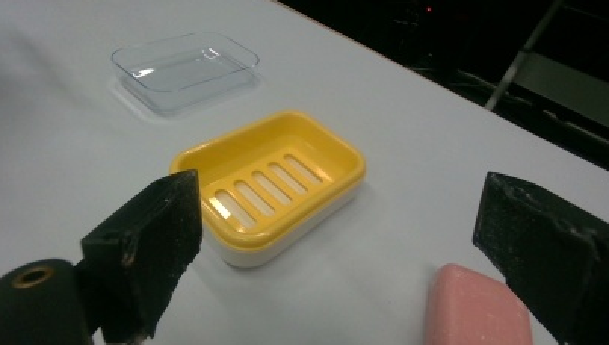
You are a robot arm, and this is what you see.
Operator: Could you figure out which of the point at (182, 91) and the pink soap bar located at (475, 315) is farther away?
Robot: point at (182, 91)
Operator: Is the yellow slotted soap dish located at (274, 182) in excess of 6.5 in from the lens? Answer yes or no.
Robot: yes
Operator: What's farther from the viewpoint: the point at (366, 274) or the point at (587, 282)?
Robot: point at (366, 274)
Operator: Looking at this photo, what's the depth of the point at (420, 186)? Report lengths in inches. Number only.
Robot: 11.9
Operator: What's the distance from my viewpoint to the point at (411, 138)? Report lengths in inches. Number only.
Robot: 14.0
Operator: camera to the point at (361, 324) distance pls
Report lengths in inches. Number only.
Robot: 8.0
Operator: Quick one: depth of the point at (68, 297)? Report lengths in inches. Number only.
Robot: 2.1
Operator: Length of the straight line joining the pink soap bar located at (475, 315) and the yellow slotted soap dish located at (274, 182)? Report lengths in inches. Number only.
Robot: 6.3
